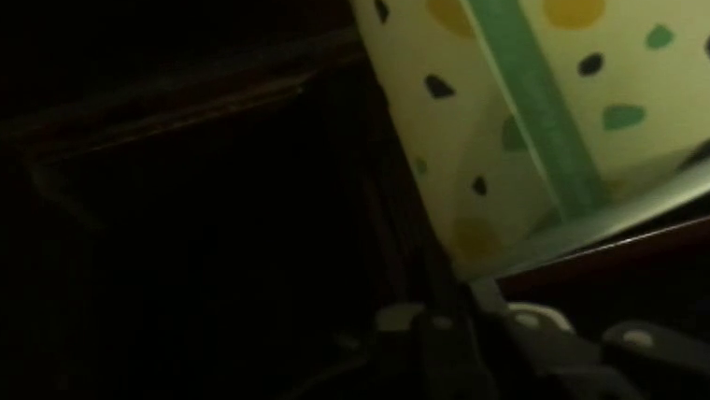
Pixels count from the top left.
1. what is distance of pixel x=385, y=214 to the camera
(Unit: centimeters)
~33.8 cm
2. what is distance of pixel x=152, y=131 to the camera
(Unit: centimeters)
~35.8 cm
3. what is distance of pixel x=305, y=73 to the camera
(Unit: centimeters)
~35.4 cm
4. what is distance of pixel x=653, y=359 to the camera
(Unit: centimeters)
~11.2 cm
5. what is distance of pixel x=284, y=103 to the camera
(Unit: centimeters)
~36.8 cm
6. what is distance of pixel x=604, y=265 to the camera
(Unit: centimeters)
~34.5 cm
